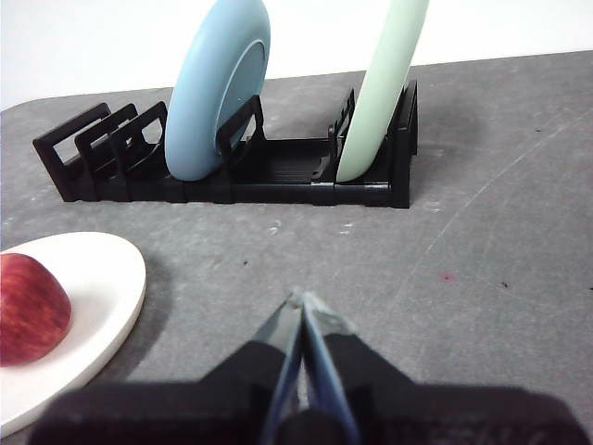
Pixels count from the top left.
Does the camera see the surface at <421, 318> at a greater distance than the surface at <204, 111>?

No.

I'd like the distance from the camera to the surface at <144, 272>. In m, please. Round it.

0.32 meters.

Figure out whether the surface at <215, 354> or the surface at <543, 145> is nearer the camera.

The surface at <215, 354>.

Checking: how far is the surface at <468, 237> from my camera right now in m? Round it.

0.33 meters.

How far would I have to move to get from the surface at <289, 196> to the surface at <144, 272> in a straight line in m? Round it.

0.16 meters.

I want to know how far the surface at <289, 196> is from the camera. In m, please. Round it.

0.41 meters.

